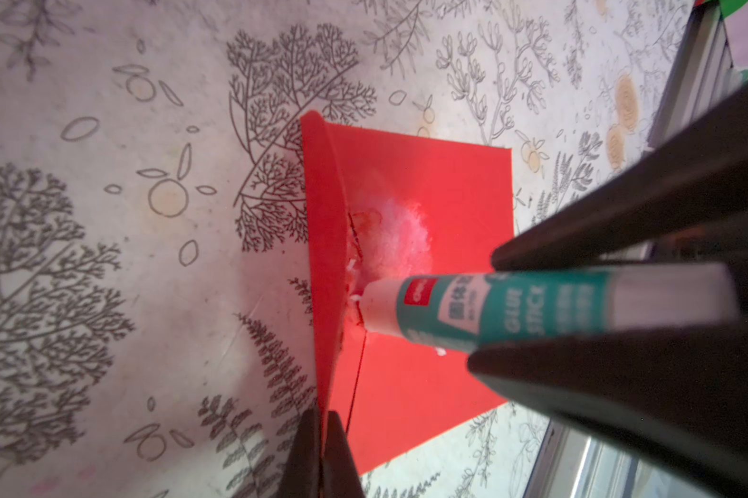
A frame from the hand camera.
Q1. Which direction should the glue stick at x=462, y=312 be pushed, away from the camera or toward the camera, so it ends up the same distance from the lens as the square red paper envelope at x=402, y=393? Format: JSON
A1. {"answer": "away from the camera"}

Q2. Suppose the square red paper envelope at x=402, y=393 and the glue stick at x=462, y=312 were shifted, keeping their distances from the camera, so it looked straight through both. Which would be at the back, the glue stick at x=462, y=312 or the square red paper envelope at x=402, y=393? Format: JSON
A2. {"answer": "the square red paper envelope"}

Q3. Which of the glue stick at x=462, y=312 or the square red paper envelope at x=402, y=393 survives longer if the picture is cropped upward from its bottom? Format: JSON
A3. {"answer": "the glue stick"}

